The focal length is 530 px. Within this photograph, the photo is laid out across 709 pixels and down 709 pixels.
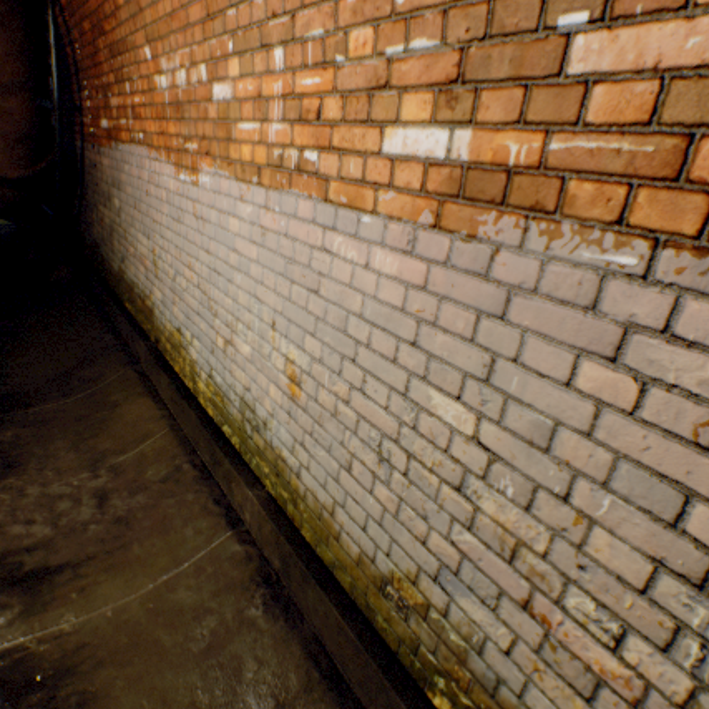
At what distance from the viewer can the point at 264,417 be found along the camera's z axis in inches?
112

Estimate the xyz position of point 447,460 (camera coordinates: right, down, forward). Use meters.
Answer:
(0.28, 0.34, 1.71)

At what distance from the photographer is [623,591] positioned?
4.18 ft

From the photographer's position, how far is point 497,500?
1556 mm

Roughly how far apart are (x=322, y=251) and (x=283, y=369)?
68cm

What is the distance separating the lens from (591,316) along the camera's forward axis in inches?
50.5

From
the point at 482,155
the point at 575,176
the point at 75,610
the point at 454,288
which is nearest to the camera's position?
the point at 575,176

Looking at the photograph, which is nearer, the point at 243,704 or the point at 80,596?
the point at 243,704

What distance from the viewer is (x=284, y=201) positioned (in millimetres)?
2403

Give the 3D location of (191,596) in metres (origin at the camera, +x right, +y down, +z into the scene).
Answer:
(-0.85, 1.26, 2.58)

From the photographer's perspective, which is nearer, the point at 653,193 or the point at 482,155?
the point at 653,193

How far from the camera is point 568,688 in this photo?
55.5 inches

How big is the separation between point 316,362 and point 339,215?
0.63 meters

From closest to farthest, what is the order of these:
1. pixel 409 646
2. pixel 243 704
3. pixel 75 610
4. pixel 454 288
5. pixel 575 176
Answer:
pixel 575 176, pixel 454 288, pixel 409 646, pixel 243 704, pixel 75 610

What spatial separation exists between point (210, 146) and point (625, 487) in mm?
2737

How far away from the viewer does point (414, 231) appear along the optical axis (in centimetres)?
173

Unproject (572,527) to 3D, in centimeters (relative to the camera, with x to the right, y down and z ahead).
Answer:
(53, 43, 137)

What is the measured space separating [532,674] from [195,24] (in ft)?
10.9

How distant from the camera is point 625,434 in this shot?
1.24 metres

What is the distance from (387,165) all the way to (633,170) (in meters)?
0.80

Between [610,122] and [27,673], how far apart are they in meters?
2.99

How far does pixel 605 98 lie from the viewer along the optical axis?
3.97 feet

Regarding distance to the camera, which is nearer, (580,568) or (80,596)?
(580,568)
